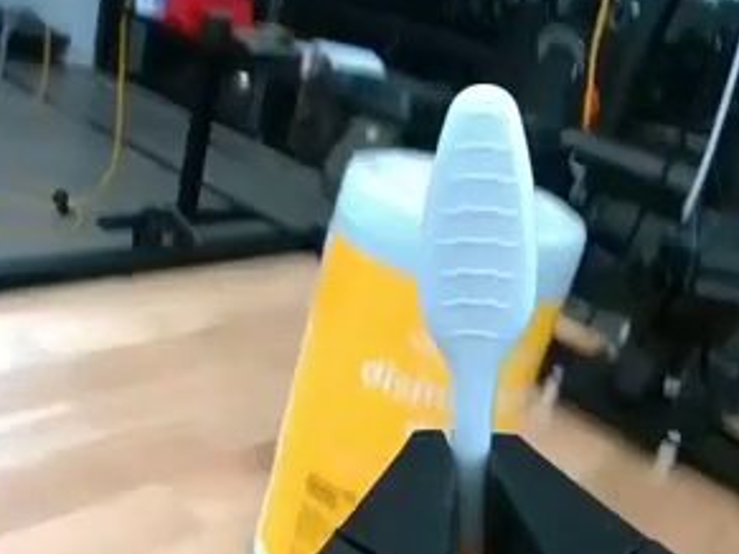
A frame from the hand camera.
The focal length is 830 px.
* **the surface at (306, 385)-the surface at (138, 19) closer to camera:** The surface at (306, 385).
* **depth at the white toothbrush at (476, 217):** 9.8 centimeters.
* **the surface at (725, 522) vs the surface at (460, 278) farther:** The surface at (725, 522).
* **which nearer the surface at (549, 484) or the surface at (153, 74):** The surface at (549, 484).
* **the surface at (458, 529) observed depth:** 8.5 centimeters.
